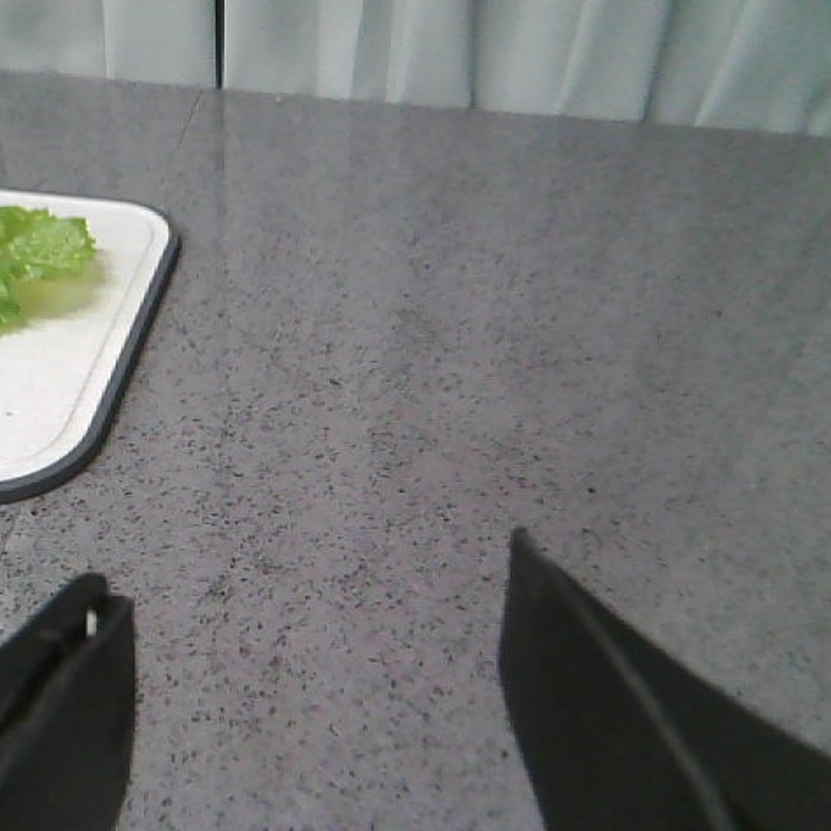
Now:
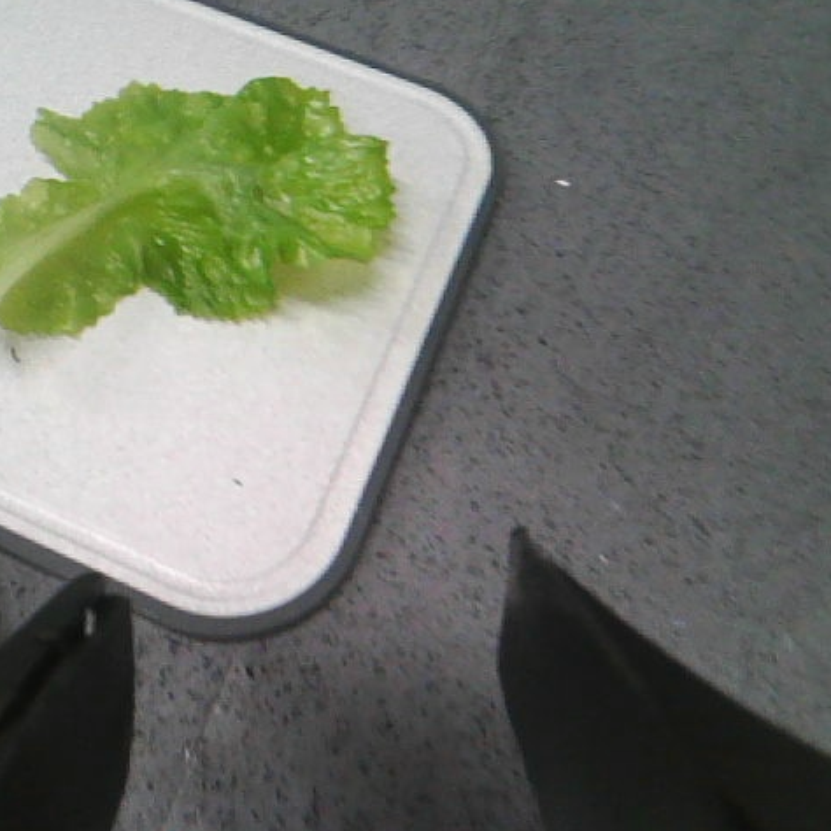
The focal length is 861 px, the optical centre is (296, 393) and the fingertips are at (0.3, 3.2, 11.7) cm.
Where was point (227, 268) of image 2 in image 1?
out of view
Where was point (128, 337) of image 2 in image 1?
out of view
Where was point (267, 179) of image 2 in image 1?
[4, 250]
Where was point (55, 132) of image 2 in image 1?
out of view
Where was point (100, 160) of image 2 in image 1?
out of view
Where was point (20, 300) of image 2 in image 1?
out of view
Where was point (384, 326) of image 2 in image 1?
[106, 320]
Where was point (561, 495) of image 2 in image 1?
[242, 385]
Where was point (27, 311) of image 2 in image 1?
out of view
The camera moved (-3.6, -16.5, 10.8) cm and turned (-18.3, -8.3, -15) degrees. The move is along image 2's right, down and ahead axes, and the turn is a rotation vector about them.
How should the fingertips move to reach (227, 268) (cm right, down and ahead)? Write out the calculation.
Same point in image 1: out of view, so can't triangulate
Estimated depth ≈ 29.3 cm
Right of the camera = (x - centre x) × depth / focal length = (227 - 296) × 29.3 / 861 = -2.3 cm
Down from the camera = (y - centre y) × depth / focal length = (268 - 393) × 29.3 / 861 = -4.3 cm
From the fingertips = (right, down, depth) - fingertips = (-2.3, -4.3, 29.3) - (0.3, 3.2, 11.7) = (-2.6, -7.5, 17.6) cm
If I closed now, would that point be between the fingertips? no
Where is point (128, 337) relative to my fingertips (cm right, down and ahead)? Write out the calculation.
Same point in image 1: out of view, so can't triangulate
Estimated depth ≈ 29.1 cm
Right of the camera = (x - centre x) × depth / focal length = (128 - 296) × 29.1 / 861 = -5.7 cm
Down from the camera = (y - centre y) × depth / focal length = (337 - 393) × 29.1 / 861 = -1.9 cm
From the fingertips = (right, down, depth) - fingertips = (-5.7, -1.9, 29.1) - (0.3, 3.2, 11.7) = (-6.0, -5.1, 17.4) cm
If I closed now, would that point be between the fingertips? no
